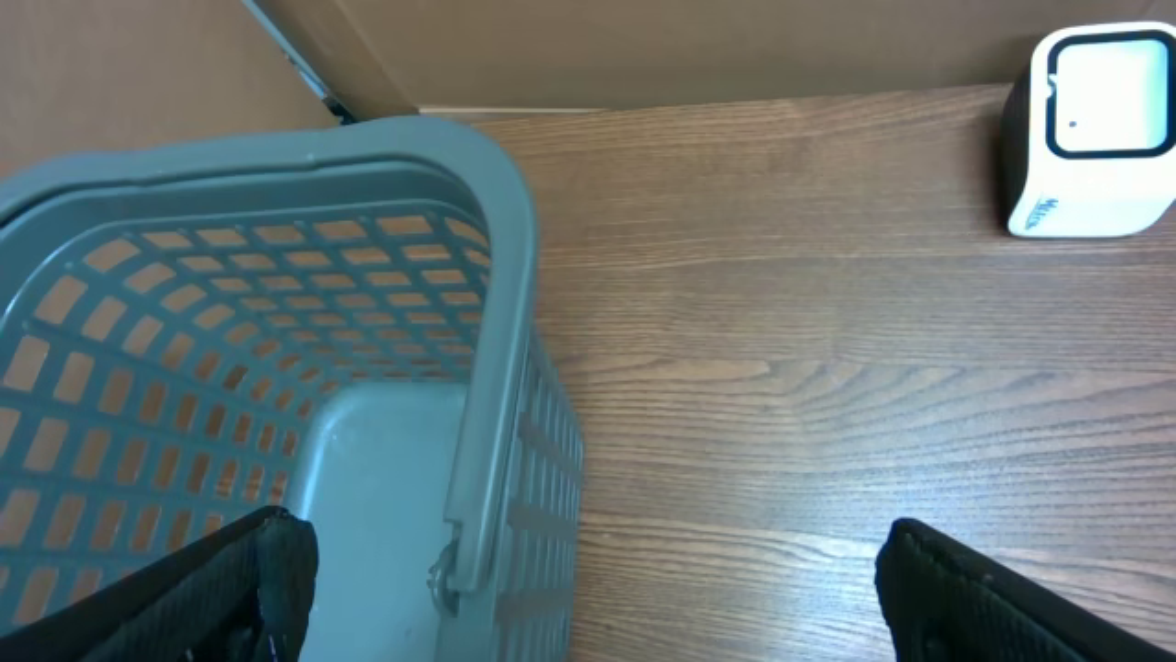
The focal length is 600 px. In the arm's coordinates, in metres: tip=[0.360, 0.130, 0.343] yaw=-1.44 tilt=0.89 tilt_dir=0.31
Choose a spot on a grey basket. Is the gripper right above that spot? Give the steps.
Grey basket: pixel (271, 350)
Spot straight below the gripper: (696, 585)
Offset right in the image ≈ -0.283 m
Offset up in the image ≈ 0.148 m
Image right, in the arm's axes = (cos(yaw), sin(yaw)) = (cos(-1.44), sin(-1.44)) = (0.130, -0.991)
Image up, in the arm's axes = (-sin(yaw), cos(yaw)) = (0.991, 0.130)
Move = offset right · image right + offset up · image up = -0.283 · (0.130, -0.991) + 0.148 · (0.991, 0.130) = (0.110, 0.300) m
Goal = tip + move = (0.360, 0.130) + (0.110, 0.300) = (0.470, 0.430) m
Length of the move = √(0.110² + 0.300²) = 0.320 m
Lined up (within 0.02 m)? 0.320 ≥ 0.02, so no
